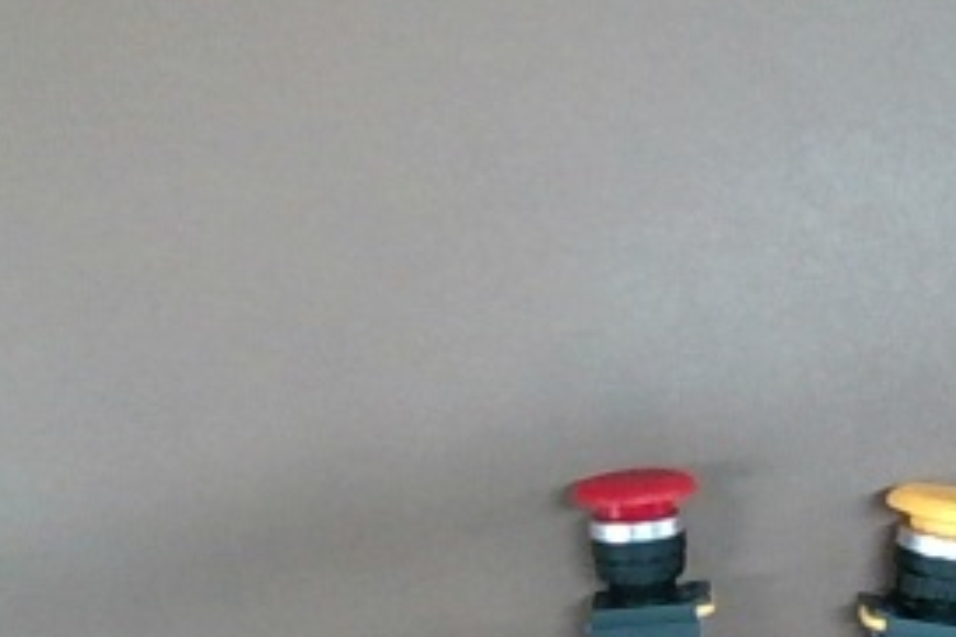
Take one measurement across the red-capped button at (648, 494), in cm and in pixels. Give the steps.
Physical span ≈ 3.5 cm
Edges: (580, 500), (695, 490)
Span in pixels = √((695 − 580)² + (500 − 490)²) = 115 px
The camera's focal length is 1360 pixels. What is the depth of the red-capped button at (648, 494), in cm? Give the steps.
Depth = focal length × physical span / span in pixels = 1360 × 3.5 / 115 = 41.4 cm
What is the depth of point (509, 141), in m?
0.428
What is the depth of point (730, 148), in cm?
42.4
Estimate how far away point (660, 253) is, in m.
0.428
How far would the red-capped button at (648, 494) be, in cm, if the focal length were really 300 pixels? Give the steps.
Depth = focal length × physical span / span in pixels = 300 × 3.5 / 115 = 9.1 cm
